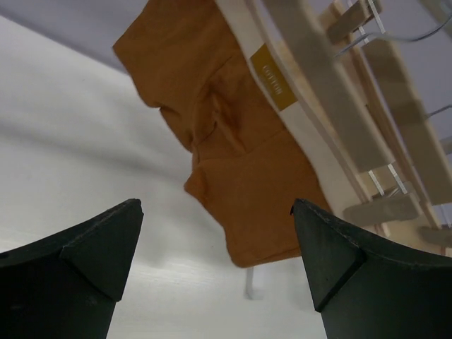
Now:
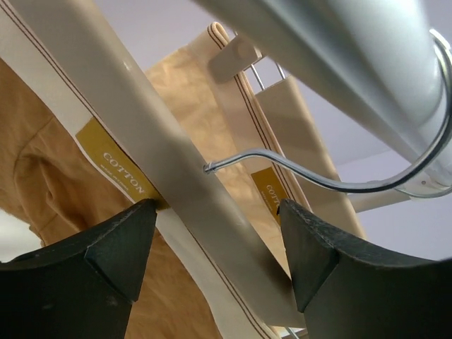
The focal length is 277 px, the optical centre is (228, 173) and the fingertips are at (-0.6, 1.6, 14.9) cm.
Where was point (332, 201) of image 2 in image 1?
[414, 124]
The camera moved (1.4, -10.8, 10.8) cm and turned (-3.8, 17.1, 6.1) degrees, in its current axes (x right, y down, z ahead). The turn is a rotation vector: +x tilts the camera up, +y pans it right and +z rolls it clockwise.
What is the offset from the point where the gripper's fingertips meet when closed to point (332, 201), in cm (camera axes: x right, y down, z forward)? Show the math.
Same point in image 1: (414, 124)
Lens distortion: small
Corrected for the turn = (414, 124) rotated by (3.8, -17.1, -6.1) degrees = (307, 99)
Disparity in y = 99 - 201 = -102 px
Pixels from centre = 99 - 173 = -74 px
Depth = (focal length * move down - pixels from centre * move ahead) / disparity = (277 * (-10.8) - (-74) * 10.8) / (-102) = (-2991.6 - (-799.2)) / (-102) = -2192.4 / (-102) = 21.5 cm
Right of the camera = (x - centre x) * depth / focal length = (332 - 228) * 21.5 / 277 = 8.1 cm
Down from the camera = (y - centre y) * depth / focal length = (201 - 173) * 21.5 / 277 = 2.2 cm
Offset = (right, down, depth) - fingertips = (8.1, 2.2, 21.5) - (-0.6, 1.6, 14.9) = (8.7, 0.6, 6.6) cm
Would the fingertips close on that exact spot? no
